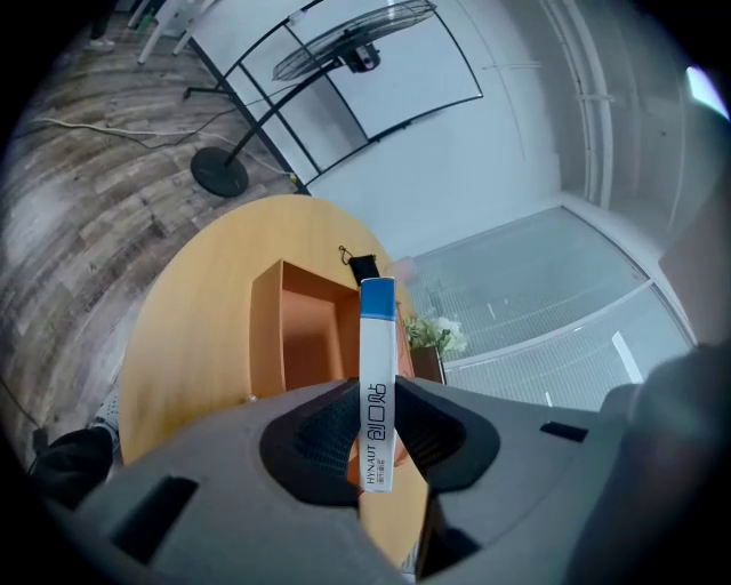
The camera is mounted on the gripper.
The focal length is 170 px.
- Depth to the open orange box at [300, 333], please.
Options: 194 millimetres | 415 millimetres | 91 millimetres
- 194 millimetres
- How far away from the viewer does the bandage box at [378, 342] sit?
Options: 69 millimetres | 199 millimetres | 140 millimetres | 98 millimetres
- 98 millimetres
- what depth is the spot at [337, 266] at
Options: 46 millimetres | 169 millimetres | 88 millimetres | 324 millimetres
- 324 millimetres
